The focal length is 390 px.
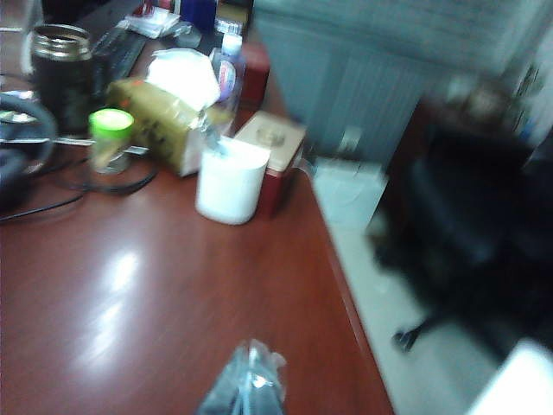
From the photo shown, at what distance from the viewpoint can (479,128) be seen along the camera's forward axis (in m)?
1.586

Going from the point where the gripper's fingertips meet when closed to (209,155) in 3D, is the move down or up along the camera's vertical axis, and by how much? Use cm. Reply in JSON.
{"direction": "up", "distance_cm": 10.8}

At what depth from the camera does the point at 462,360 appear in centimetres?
143.0

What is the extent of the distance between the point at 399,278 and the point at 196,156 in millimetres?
1336

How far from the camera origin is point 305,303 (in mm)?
477

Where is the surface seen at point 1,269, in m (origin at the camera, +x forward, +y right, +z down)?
(0.413, -0.297, 0.064)

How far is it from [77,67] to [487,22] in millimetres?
1764

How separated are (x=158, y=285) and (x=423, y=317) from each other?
1361 mm

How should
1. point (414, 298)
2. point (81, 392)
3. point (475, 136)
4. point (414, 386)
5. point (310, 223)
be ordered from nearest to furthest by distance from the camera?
point (81, 392) < point (310, 223) < point (414, 386) < point (475, 136) < point (414, 298)

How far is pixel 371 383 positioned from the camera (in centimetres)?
41.0

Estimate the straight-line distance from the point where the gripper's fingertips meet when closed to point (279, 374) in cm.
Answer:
32.4

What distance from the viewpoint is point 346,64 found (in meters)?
1.758

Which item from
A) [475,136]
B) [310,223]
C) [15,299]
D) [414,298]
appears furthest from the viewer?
[414,298]

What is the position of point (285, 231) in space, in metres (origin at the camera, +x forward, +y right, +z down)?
(0.584, 0.003, 0.034)

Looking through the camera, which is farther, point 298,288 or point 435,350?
point 435,350

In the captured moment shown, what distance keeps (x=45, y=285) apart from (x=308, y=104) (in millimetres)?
1583

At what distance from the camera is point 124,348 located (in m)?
0.375

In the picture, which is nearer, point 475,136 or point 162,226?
point 162,226

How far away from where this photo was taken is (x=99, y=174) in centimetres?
58.7

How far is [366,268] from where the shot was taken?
5.670ft

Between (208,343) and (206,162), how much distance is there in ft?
0.772

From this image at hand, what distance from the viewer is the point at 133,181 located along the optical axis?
59.4 cm

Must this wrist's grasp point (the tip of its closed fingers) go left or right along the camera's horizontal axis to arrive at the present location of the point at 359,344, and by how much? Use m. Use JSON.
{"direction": "right", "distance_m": 0.095}

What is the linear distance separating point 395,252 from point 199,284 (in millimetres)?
1438

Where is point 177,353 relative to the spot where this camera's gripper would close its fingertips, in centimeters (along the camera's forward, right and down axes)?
(29.0, -9.5, 10.3)

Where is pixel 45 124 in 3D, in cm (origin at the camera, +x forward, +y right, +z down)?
(58.2, -35.2, -12.5)

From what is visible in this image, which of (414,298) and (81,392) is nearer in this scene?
(81,392)
